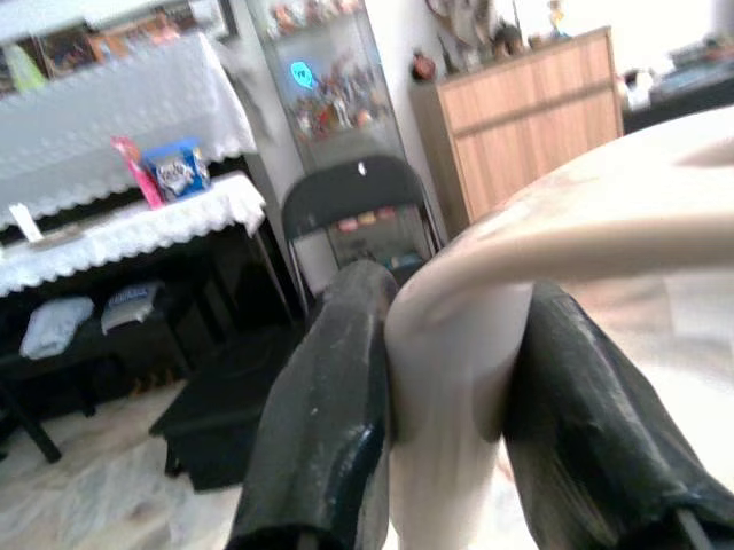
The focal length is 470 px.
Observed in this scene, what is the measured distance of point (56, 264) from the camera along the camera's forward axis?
137.6 cm

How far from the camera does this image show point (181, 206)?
4.436 ft

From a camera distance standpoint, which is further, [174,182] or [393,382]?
[174,182]

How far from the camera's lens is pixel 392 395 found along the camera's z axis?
0.237 ft

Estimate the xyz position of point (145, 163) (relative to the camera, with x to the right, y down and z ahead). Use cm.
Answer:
(-66.4, -30.6, 137.8)

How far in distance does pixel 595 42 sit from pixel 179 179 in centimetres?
132.0

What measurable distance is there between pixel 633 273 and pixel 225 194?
1.373 m

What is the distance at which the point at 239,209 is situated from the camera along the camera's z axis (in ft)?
4.398

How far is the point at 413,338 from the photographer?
0.065 metres

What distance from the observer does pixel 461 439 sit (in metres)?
0.076

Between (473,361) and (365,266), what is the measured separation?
42 millimetres

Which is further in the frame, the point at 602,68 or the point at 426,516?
the point at 602,68

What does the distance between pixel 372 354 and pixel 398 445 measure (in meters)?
0.022

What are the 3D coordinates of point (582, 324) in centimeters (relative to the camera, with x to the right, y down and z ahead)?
(3.1, 0.9, 6.7)

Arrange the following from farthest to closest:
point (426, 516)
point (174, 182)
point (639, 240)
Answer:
1. point (174, 182)
2. point (426, 516)
3. point (639, 240)

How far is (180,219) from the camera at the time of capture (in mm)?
1357

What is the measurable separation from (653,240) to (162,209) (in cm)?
148.3

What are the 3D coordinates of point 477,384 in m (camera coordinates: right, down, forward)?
(0.016, 0.017, 0.067)

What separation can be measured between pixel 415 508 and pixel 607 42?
5.396 ft

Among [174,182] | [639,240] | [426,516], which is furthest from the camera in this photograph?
[174,182]

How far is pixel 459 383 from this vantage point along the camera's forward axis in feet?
0.220

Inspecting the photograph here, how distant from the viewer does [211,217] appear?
1.359m
